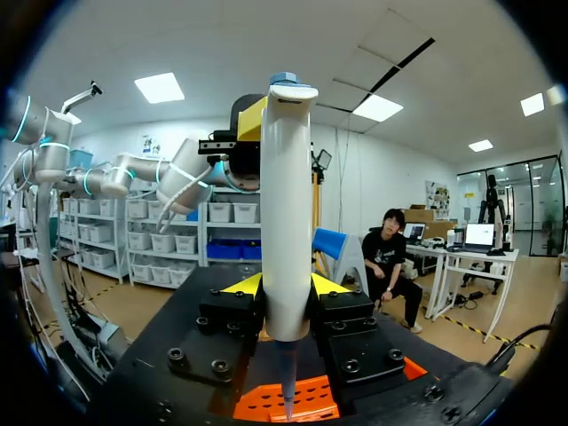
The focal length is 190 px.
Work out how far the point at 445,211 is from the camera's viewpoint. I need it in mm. 3645 millimetres.
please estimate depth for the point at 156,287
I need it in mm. 1951 millimetres.
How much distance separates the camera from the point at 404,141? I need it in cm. 326.2 centimetres.
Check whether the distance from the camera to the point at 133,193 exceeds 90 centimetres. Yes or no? Yes.
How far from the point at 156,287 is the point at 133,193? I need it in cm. 142.4 centimetres.
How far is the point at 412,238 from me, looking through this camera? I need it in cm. 191.3 centimetres.
